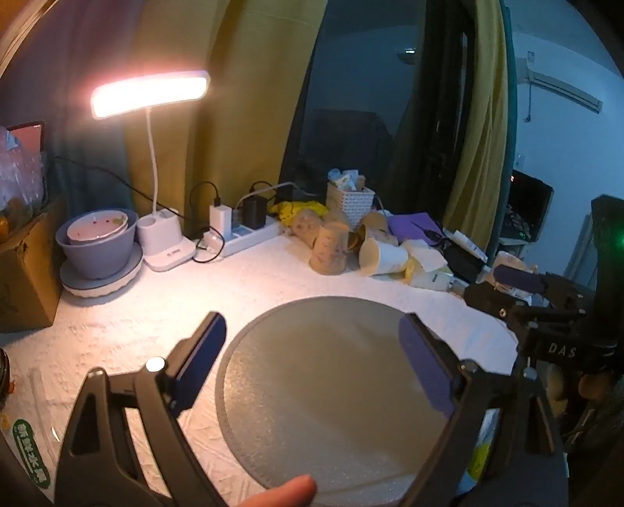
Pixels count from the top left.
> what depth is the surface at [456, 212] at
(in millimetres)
1030 millimetres
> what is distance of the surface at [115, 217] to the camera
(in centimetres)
32.5 centimetres
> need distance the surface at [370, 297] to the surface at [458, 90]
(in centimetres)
118.8 centimetres
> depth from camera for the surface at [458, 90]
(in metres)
0.829 metres
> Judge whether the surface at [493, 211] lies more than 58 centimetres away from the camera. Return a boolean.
true
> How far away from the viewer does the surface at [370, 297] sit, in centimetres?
40.6 centimetres
